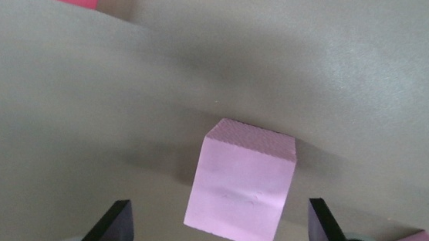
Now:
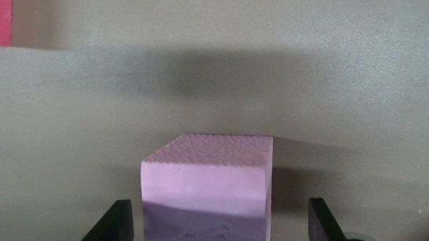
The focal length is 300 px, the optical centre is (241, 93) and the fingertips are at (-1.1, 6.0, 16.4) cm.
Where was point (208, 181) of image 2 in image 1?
[251, 161]
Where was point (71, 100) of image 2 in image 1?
[136, 67]
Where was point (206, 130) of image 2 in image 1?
[242, 119]
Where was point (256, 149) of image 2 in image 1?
[285, 145]
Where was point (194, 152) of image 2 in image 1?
[239, 137]
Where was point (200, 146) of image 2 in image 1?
[242, 133]
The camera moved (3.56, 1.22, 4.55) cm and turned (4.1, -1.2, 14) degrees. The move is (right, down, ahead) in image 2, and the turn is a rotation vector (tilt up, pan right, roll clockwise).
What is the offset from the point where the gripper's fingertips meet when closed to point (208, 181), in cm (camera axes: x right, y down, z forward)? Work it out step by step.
Same point in image 1: (251, 161)
Lens distortion: small
With the camera's turn undone = (251, 161) rotated by (-4.1, 1.2, -14) degrees = (277, 179)
Shift in x = 277 − 208 = 69 px
Pixels from centre = 277 − 241 = 36 px
Depth = (focal length × move right − pixels from centre × move ahead) ÷ shift = (300 × 3.56 − 36 × 4.55) ÷ 69 = (1068 − 163.8) ÷ 69 = 904.2 ÷ 69 = 13.1 cm
Right of the camera = (x − centre x) × depth ÷ focal length = (208 − 241) × 13.1 ÷ 300 = -1.4 cm
Down from the camera = (y − centre y) × depth ÷ focal length = (181 − 93) × 13.1 ÷ 300 = 3.8 cm
Offset = (right, down, depth) − fingertips = (-1.4, 3.8, 13.1) − (-1.1, 6.0, 16.4) = (-0.3, -2.2, -3.3) cm
Between the fingers? no
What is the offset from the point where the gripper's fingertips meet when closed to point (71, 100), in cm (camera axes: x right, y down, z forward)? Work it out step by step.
Same point in image 1: (136, 67)
Lens distortion: small
With the camera's turn undone = (136, 67) rotated by (-4.1, 1.2, -14) degrees = (142, 114)
Shift in x = 142 − 71 = 71 px
Pixels from centre = 142 − 241 = -99 px
Depth = (focal length × move right − pixels from centre × move ahead) ÷ shift = (300 × 3.56 − (-99) × 4.55) ÷ 71 = (1068 − (-450.45)) ÷ 71 = 1518.45 ÷ 71 = 21.4 cm
Right of the camera = (x − centre x) × depth ÷ focal length = (71 − 241) × 21.4 ÷ 300 = -12.1 cm
Down from the camera = (y − centre y) × depth ÷ focal length = (100 − 93) × 21.4 ÷ 300 = 0.5 cm
Offset = (right, down, depth) − fingertips = (-12.1, 0.5, 21.4) − (-1.1, 6.0, 16.4) = (-11.0, -5.5, 5.0) cm
Between the fingers? no
